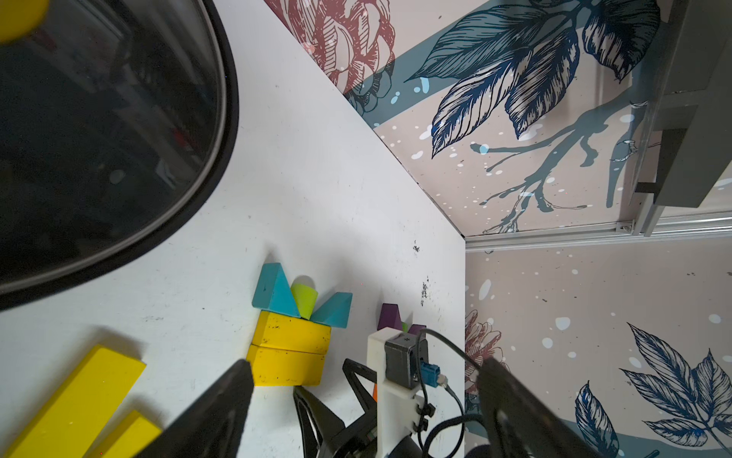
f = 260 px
In camera coordinates, pixel (x=360, y=184) has a depth of 0.42 m.
The nearer to the camera, of pixel (x=591, y=200) and pixel (x=451, y=137), is pixel (x=451, y=137).
Of pixel (x=377, y=110) and pixel (x=620, y=248), the lower depth value goes to pixel (x=377, y=110).
The real-world distance between pixel (x=620, y=248) and pixel (x=360, y=184) is approximately 0.71 m.
Looking through the camera, pixel (x=485, y=329) is about 0.77 m away.
In this image, the depth of pixel (x=107, y=421) is roughly 0.16 m.
